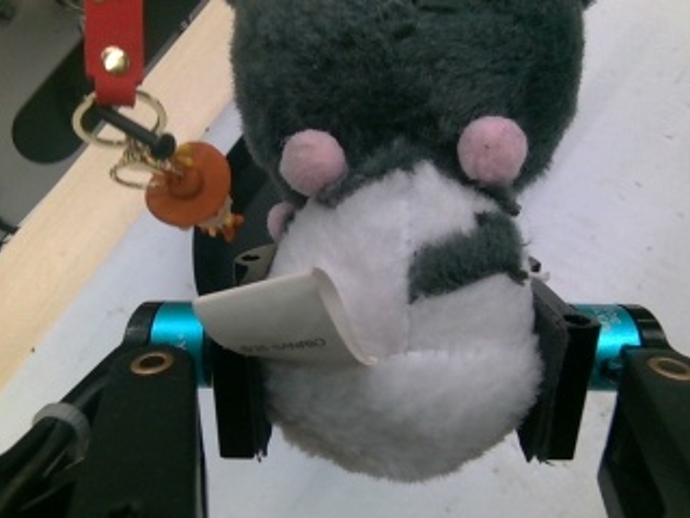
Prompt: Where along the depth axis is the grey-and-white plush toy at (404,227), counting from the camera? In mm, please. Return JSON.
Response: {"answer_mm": 72}

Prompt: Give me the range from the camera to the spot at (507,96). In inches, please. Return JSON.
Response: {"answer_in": 2.9}

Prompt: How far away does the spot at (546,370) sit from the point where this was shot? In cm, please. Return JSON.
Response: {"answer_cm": 8.1}

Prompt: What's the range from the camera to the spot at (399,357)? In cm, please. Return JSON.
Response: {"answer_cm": 7.2}

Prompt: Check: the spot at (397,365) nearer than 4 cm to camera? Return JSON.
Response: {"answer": false}

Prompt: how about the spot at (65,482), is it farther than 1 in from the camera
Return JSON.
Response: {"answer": true}

